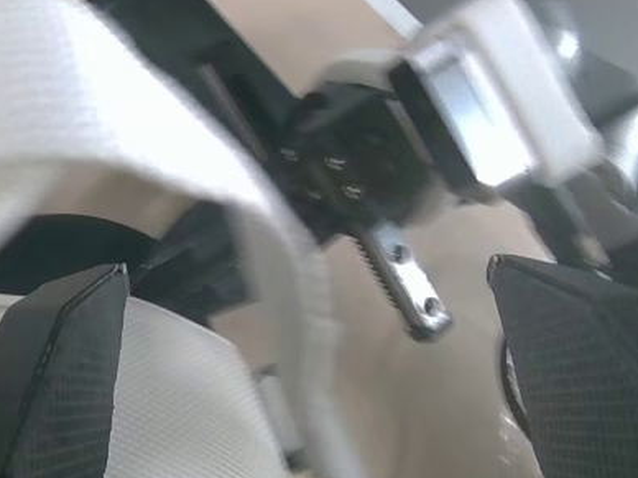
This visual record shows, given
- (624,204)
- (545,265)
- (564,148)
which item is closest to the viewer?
(545,265)

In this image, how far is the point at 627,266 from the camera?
0.952 feet

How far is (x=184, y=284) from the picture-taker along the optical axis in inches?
7.26

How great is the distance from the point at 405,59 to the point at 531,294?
3.29 inches

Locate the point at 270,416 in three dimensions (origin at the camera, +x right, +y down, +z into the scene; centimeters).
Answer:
(-1.1, 4.1, 15.0)

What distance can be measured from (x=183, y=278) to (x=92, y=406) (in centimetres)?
10.6

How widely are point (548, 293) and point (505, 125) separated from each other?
2.90 inches

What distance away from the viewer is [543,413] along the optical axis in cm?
9.0

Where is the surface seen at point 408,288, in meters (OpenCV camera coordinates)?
(0.027, 0.015, 0.204)

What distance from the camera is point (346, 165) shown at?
0.191 m

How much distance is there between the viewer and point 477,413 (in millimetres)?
324

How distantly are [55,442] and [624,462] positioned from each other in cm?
6.0

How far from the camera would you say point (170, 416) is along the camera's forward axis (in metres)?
0.125

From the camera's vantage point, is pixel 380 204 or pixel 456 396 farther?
pixel 456 396

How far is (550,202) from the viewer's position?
0.551 feet

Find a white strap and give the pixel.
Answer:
(43,78)

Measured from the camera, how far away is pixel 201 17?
0.305 meters

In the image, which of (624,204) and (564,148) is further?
(624,204)
